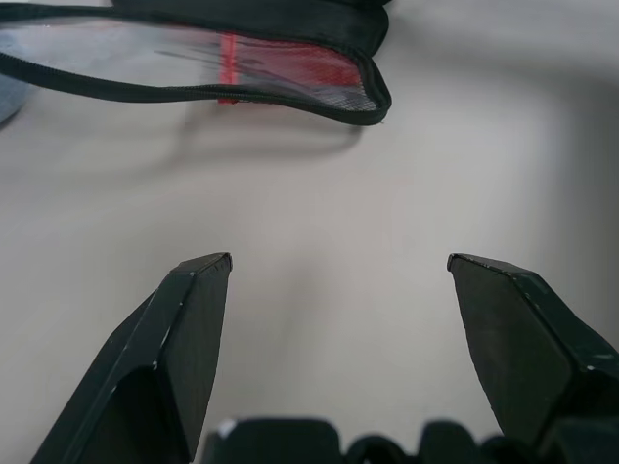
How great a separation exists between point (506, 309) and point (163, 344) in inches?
2.47

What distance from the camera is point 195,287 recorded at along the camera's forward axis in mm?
72

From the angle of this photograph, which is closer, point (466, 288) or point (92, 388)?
point (92, 388)

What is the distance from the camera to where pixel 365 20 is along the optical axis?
0.33 m

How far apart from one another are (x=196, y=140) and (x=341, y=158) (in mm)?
93

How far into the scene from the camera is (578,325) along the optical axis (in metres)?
0.06

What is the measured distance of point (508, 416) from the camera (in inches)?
2.84

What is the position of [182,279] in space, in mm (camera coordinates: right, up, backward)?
(-24, -9, -73)

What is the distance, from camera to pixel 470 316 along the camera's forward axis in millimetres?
90

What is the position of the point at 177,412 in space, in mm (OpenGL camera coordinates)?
(-21, -29, -62)

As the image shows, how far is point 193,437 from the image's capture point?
6.8cm

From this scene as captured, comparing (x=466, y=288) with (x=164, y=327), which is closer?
(x=164, y=327)

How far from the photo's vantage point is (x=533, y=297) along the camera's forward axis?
69 millimetres

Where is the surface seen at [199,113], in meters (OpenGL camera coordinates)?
(-0.072, 0.078, -0.253)

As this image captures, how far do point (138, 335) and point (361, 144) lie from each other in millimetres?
213

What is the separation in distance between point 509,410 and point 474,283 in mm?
28

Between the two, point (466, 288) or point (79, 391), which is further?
point (466, 288)

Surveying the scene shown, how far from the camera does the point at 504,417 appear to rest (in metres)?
0.07

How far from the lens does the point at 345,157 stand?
24.5 centimetres
